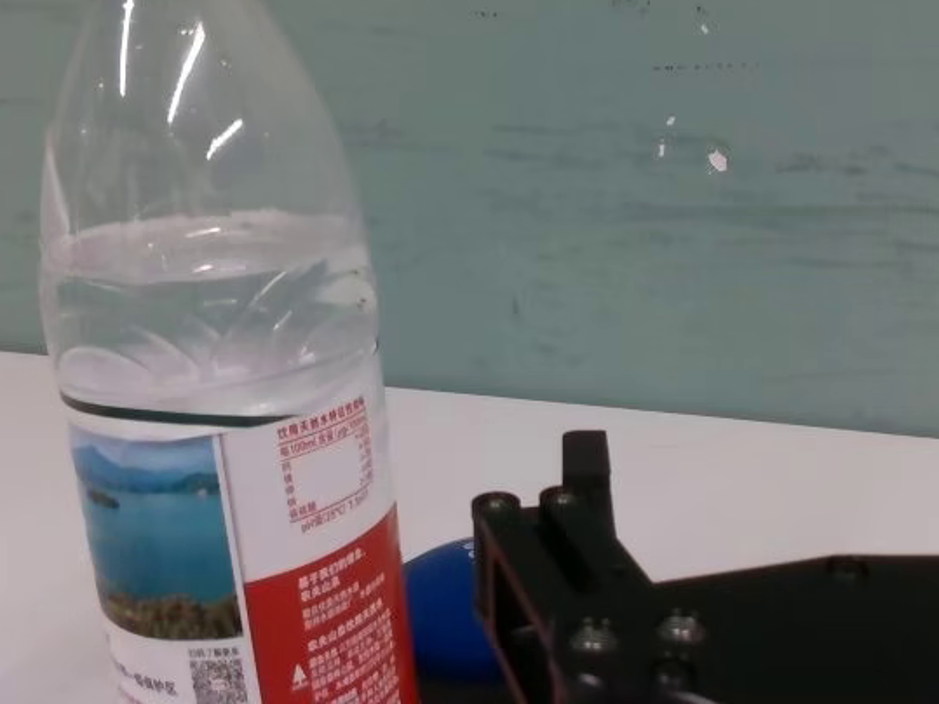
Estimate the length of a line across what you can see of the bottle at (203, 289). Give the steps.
Real size ≈ 6.3 cm
Opposite edges: (40, 306), (371, 272)
Size in the image = sqrt((371 - 40)^2 + (306 - 272)^2) = 333 px
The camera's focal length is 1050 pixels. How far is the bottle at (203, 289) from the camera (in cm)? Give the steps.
Depth = focal length * real size / size in the image = 1050 * 6.3 / 333 = 19.9 cm
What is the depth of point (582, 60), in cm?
48.6
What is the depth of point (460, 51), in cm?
50.8
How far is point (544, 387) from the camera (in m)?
0.542
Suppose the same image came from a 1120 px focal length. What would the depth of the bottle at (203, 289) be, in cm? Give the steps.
Depth = focal length * real size / size in the image = 1120 * 6.3 / 333 = 21.2 cm
